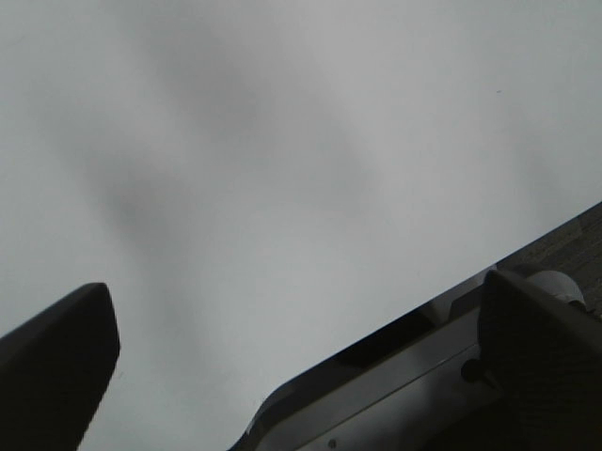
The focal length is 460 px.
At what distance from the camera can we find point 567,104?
1.151ft

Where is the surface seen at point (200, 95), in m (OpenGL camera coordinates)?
(-0.060, 0.067, -0.285)

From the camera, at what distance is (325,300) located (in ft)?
1.036

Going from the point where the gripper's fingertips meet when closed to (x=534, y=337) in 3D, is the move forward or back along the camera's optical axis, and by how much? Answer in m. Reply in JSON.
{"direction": "back", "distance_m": 0.023}

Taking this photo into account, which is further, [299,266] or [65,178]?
[299,266]

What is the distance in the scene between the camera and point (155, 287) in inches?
11.35

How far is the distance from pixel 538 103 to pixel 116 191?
0.985 ft

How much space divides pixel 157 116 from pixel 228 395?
0.183 metres

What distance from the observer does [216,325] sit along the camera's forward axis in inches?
11.78

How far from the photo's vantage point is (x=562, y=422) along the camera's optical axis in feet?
0.295

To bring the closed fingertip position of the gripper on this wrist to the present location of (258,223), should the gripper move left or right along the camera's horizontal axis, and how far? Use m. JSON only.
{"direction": "left", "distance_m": 0.026}

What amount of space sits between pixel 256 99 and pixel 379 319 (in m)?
0.173

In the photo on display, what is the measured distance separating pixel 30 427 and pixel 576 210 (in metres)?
0.381

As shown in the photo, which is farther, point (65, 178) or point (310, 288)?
point (310, 288)

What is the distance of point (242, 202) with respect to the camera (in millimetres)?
296

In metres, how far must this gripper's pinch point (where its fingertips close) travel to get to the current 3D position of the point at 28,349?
0.061

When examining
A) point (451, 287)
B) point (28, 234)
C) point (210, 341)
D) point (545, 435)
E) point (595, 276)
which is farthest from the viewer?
point (595, 276)

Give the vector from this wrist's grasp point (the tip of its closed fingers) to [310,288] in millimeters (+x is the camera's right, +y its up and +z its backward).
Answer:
(8, -25, -192)

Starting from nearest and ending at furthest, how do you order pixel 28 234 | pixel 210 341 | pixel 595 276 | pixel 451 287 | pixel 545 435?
1. pixel 545 435
2. pixel 28 234
3. pixel 210 341
4. pixel 451 287
5. pixel 595 276

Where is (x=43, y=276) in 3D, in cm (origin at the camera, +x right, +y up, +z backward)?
(-14.9, -4.2, -27.3)

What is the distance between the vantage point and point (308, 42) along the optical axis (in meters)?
0.299

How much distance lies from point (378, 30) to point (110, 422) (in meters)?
0.302

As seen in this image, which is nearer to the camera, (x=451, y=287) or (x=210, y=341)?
(x=210, y=341)

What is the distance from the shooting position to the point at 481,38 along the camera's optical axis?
32.9 cm

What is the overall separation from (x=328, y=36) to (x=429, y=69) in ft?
0.245

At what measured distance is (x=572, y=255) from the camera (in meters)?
1.376

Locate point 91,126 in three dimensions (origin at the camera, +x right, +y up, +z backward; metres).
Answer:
(-0.121, 0.046, -0.272)
